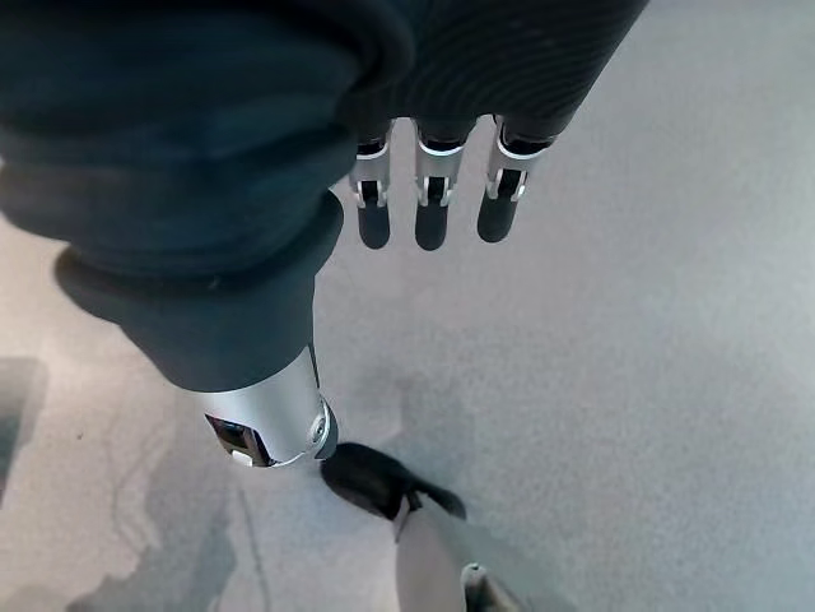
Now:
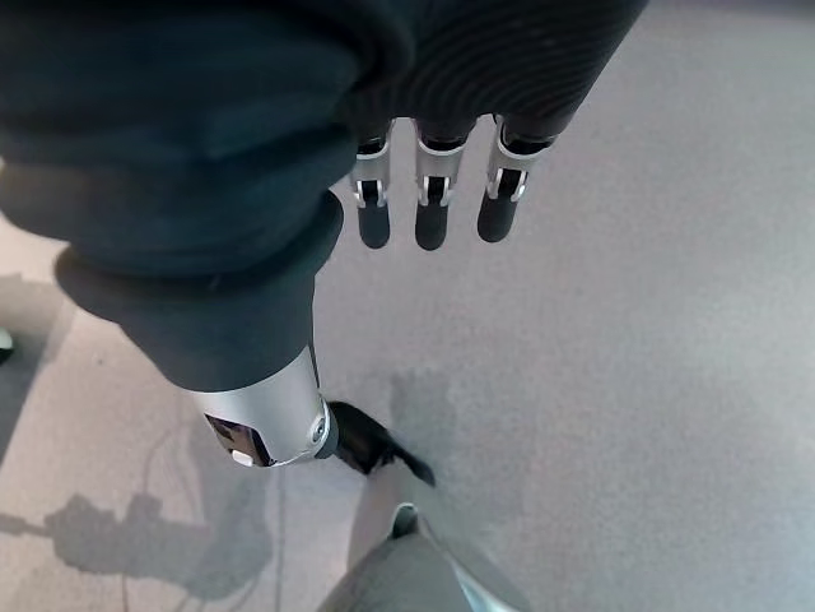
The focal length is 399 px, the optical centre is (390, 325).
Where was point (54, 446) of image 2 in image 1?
[40, 537]
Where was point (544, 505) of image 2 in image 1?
[586, 521]
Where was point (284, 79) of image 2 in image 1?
on the gripper
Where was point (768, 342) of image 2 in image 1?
[787, 308]
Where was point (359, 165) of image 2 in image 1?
on the gripper
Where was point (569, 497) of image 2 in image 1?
[612, 509]
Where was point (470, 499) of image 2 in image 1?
[504, 527]
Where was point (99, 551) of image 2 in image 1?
out of view
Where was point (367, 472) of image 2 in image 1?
[391, 517]
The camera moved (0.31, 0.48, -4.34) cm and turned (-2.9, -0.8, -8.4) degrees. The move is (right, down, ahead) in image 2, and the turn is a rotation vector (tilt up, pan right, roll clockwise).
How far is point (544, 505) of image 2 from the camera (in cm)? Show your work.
In image 1: (586, 521)
Lens distortion: small
Corrected for the turn = (586, 521) rotated by (2.9, 0.8, 8.4) degrees = (559, 524)
Disparity in y = 524 - 505 = 19 px
Pixels from centre = 524 - 325 = 199 px
Depth = (focal length * move down - pixels from centre * move ahead) / disparity = (399 * 0.48 - 199 * (-4.34)) / 19 = (191.52 - (-863.66)) / 19 = 1055.18 / 19 = 55.5 cm
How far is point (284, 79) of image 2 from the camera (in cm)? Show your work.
In image 1: it moves with the camera, so can't triangulate
Estimated depth ≈ 6.2 cm
